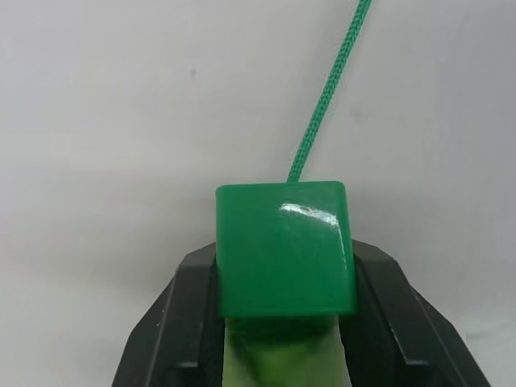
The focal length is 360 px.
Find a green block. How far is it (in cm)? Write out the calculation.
Position in the image: (285, 256)
Edge pixels: (216, 252), (352, 247)
Size in pixels = √((352 - 216)² + (252 - 247)²) = 136 px
Real size ≈ 2.8 cm
Distance from the camera = focal length × real size / size in pixels = 360 × 2.8 / 136 = 7.4 cm
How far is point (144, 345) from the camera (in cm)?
6.2
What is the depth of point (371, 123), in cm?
10.6
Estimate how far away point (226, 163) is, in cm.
11.6
